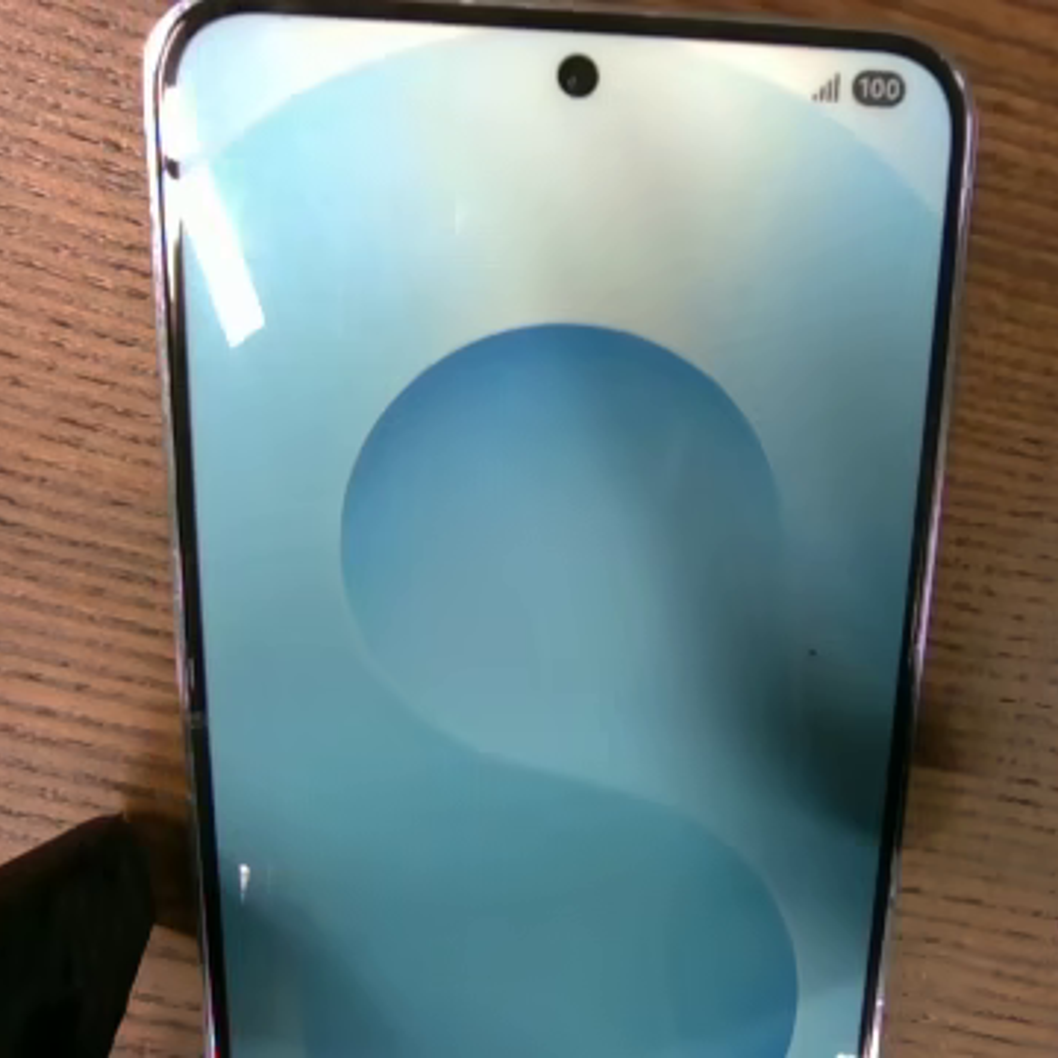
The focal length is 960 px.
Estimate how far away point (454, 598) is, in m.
0.094
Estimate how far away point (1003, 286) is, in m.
0.098
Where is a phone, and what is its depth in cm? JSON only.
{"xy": [556, 236], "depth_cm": 8.6}
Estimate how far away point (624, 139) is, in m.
0.085
